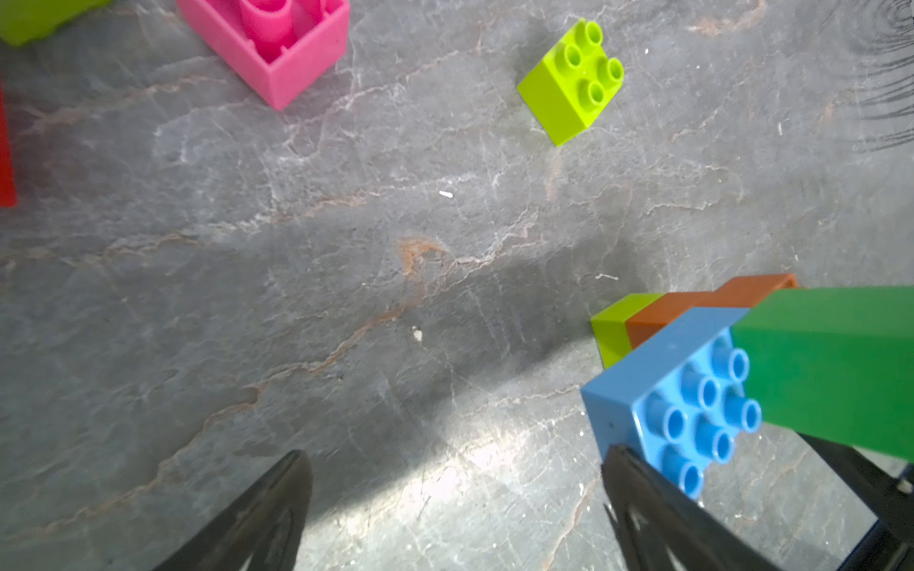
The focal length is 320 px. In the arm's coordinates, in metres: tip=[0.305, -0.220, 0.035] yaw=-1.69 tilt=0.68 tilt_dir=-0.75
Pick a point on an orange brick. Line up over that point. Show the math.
Orange brick: pixel (750, 292)
Spot straight below the gripper: (422, 434)
Error right in the image ≈ 0.102 m
Error up in the image ≈ 0.049 m
Image right, in the arm's axes = (cos(yaw), sin(yaw)) = (cos(-1.69), sin(-1.69)) = (-0.119, -0.993)
Image up, in the arm's axes = (-sin(yaw), cos(yaw)) = (0.993, -0.119)
Move = error right * image right + error up * image up = 0.102 * (-0.119, -0.993) + 0.049 * (0.993, -0.119) = (0.037, -0.107) m
Goal = tip + move = (0.305, -0.220) + (0.037, -0.107) = (0.342, -0.327) m
Distance to move = sqrt(0.037^2 + (-0.107)^2) = 0.113 m
Lined up to begin with (within 0.02 m)? 0.113 >= 0.02, so no
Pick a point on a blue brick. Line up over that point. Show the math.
Blue brick: pixel (668, 403)
Spot straight below the gripper: (422, 434)
Error right in the image ≈ 0.047 m
Error up in the image ≈ 0.021 m
Image right, in the arm's axes = (cos(yaw), sin(yaw)) = (cos(-1.69), sin(-1.69)) = (-0.119, -0.993)
Image up, in the arm's axes = (-sin(yaw), cos(yaw)) = (0.993, -0.119)
Move = error right * image right + error up * image up = 0.047 * (-0.119, -0.993) + 0.021 * (0.993, -0.119) = (0.015, -0.049) m
Goal = tip + move = (0.305, -0.220) + (0.015, -0.049) = (0.320, -0.269) m
Distance to move = sqrt(0.015^2 + (-0.049)^2) = 0.051 m
Lined up to begin with (within 0.02 m)? 0.051 >= 0.02, so no
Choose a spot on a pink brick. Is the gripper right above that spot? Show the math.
Pink brick: pixel (281, 78)
Spot straight below the gripper: (422, 434)
Error right in the image ≈ -0.050 m
Error up in the image ≈ 0.104 m
Image right, in the arm's axes = (cos(yaw), sin(yaw)) = (cos(-1.69), sin(-1.69)) = (-0.119, -0.993)
Image up, in the arm's axes = (-sin(yaw), cos(yaw)) = (0.993, -0.119)
Move = error right * image right + error up * image up = -0.050 * (-0.119, -0.993) + 0.104 * (0.993, -0.119) = (0.109, 0.037) m
Goal = tip + move = (0.305, -0.220) + (0.109, 0.037) = (0.414, -0.183) m
Distance to move = sqrt(0.109^2 + 0.037^2) = 0.115 m
Lined up (within 0.02 m)? 0.115 >= 0.02, so no
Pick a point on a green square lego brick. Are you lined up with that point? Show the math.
Green square lego brick: pixel (569, 88)
Spot straight below the gripper: (422, 434)
Error right in the image ≈ 0.053 m
Error up in the image ≈ 0.128 m
Image right, in the arm's axes = (cos(yaw), sin(yaw)) = (cos(-1.69), sin(-1.69)) = (-0.119, -0.993)
Image up, in the arm's axes = (-sin(yaw), cos(yaw)) = (0.993, -0.119)
Move = error right * image right + error up * image up = 0.053 * (-0.119, -0.993) + 0.128 * (0.993, -0.119) = (0.121, -0.068) m
Goal = tip + move = (0.305, -0.220) + (0.121, -0.068) = (0.426, -0.288) m
Distance to move = sqrt(0.121^2 + (-0.068)^2) = 0.139 m
Lined up (within 0.02 m)? 0.139 >= 0.02, so no
